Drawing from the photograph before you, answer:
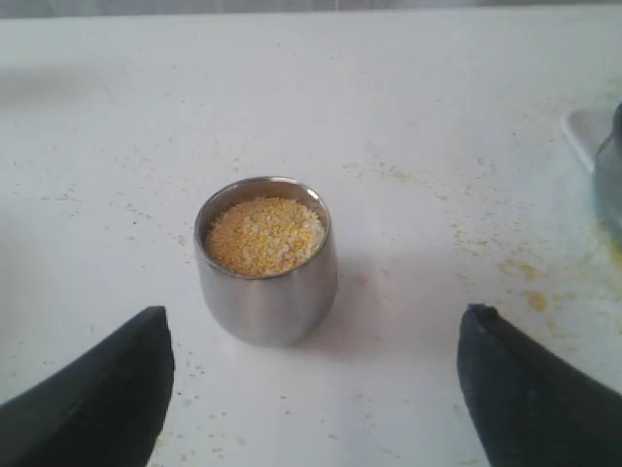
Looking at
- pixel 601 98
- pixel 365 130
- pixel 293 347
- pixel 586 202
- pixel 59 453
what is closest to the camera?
pixel 59 453

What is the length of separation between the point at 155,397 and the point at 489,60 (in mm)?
483

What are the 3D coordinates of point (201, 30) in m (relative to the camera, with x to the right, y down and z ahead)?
(-0.125, -0.210, 0.558)

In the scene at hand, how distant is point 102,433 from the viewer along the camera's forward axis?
0.273 ft

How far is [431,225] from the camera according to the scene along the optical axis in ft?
1.090

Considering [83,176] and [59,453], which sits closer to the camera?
[59,453]

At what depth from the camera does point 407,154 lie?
1.263ft

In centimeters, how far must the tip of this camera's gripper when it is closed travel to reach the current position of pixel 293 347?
15.6

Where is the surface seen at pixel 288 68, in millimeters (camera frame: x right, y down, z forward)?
(-22, -146, 487)

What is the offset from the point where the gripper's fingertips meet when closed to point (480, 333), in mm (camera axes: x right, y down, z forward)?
(35, -6, -15)

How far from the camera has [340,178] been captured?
0.365 metres

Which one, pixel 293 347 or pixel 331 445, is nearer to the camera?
pixel 331 445

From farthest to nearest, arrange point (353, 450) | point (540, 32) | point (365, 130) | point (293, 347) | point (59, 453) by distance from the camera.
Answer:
point (540, 32) → point (365, 130) → point (293, 347) → point (353, 450) → point (59, 453)

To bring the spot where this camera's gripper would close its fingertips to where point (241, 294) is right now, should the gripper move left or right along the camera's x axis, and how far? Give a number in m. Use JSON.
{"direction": "left", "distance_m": 0.033}

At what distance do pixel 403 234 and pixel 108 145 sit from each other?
0.254 meters

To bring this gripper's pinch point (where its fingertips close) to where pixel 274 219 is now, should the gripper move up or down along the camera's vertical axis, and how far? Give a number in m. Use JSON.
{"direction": "up", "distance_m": 0.028}

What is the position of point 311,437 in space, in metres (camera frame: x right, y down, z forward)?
(0.001, 0.110, 0.235)

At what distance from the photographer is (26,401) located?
0.076 metres

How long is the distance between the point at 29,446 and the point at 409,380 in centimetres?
22.0

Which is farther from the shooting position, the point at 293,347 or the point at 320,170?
the point at 320,170

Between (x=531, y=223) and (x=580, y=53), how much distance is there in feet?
0.896

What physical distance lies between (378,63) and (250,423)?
14.58 inches

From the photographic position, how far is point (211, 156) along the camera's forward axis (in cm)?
38.9

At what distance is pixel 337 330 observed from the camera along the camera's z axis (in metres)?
0.276

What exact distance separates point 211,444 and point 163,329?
5.94 inches

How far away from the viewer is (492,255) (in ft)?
1.030

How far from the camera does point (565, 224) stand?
1.094 feet
